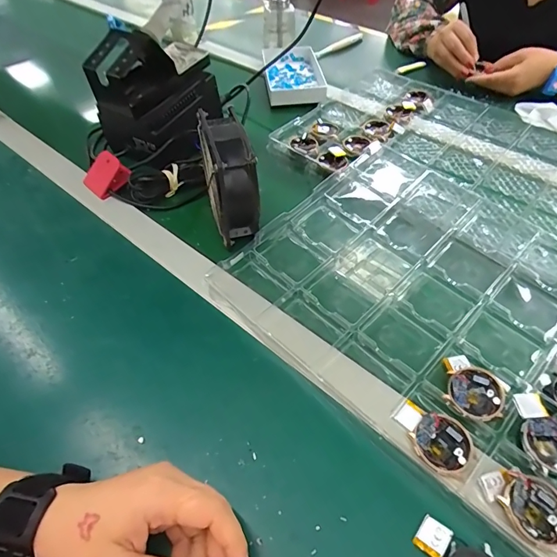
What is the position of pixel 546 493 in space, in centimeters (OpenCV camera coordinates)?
(19.5, 15.6, 29.3)

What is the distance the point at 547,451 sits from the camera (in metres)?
0.318

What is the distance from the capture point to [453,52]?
0.709 meters

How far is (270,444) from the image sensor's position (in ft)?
1.069

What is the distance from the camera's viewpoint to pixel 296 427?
1.097 feet

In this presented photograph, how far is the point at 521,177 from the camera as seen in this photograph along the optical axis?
0.556 m

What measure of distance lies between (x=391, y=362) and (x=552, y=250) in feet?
0.857

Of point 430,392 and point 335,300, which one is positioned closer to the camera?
point 430,392

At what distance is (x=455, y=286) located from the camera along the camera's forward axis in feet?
1.352

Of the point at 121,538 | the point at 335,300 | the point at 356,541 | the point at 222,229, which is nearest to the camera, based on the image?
the point at 121,538

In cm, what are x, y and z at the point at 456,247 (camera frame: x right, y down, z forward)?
(20.2, -3.5, 45.9)

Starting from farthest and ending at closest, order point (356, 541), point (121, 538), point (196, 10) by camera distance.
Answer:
point (196, 10) → point (356, 541) → point (121, 538)

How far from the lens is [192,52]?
0.593 meters

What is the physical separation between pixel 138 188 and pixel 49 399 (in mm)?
276

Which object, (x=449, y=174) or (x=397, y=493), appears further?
(x=449, y=174)

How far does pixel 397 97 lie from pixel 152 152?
420 millimetres

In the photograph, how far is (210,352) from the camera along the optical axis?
380 millimetres

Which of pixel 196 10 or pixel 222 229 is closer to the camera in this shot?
pixel 222 229

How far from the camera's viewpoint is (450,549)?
0.892ft

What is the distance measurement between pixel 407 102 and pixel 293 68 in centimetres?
23.6

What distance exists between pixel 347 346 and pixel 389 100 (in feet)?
1.591

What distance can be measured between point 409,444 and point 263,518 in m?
0.126

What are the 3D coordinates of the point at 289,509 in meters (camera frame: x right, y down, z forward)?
(0.008, 0.170, 0.296)
